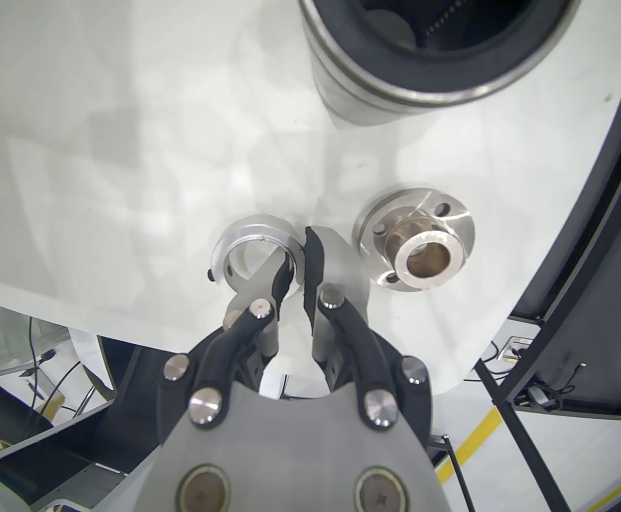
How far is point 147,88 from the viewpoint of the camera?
10.5 cm

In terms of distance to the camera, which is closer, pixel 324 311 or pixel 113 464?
pixel 324 311

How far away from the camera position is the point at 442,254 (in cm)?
10.2

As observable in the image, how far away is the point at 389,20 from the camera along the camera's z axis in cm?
8.3

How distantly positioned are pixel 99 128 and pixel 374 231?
155mm

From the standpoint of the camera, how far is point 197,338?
6.79 inches

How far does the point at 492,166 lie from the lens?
10.3 centimetres

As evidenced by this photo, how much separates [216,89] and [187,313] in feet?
0.46

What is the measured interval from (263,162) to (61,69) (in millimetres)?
115

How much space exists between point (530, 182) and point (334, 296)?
112mm

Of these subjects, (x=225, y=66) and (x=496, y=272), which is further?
(x=496, y=272)

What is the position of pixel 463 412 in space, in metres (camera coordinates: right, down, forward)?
(0.755, 0.773, 1.001)

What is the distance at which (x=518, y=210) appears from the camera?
0.11 metres

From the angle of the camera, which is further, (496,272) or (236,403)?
(496,272)

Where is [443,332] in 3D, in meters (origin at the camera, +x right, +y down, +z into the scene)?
(0.091, 0.055, 0.145)

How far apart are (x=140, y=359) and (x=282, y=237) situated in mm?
663

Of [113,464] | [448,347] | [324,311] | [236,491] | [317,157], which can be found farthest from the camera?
[113,464]

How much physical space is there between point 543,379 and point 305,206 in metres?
0.61

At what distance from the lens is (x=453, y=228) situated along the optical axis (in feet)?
0.36

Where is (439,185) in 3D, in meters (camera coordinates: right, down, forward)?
(0.067, -0.030, 0.109)

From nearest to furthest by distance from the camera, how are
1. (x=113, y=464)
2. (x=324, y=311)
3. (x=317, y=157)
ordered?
1. (x=324, y=311)
2. (x=317, y=157)
3. (x=113, y=464)

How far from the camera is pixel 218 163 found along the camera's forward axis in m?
0.12

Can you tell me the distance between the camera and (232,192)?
4.83 inches
